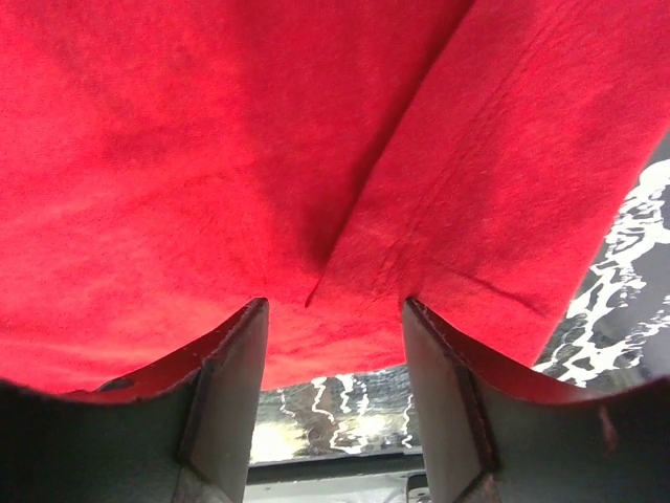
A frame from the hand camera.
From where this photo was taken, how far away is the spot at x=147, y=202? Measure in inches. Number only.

5.0

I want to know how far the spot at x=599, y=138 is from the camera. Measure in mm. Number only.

116

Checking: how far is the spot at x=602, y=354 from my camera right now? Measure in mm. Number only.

206

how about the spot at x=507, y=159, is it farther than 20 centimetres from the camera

No.

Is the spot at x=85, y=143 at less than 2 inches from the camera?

No.

